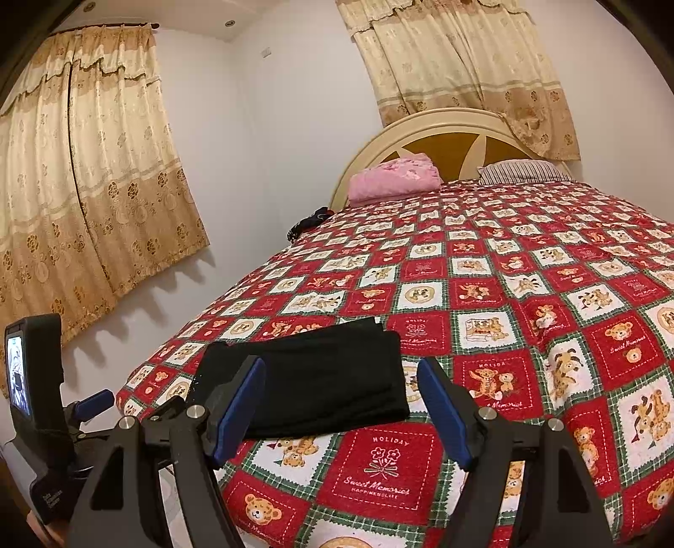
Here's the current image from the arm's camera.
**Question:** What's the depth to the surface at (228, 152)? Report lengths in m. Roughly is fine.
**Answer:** 1.6 metres, roughly.

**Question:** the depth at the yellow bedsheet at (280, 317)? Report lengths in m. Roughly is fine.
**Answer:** I'd need a view that shows the yellow bedsheet, and this one doesn't.

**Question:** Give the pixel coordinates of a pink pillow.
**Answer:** (394, 177)

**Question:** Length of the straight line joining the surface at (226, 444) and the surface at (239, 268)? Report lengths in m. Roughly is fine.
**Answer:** Roughly 1.8 metres.

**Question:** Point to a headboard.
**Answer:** (447, 126)

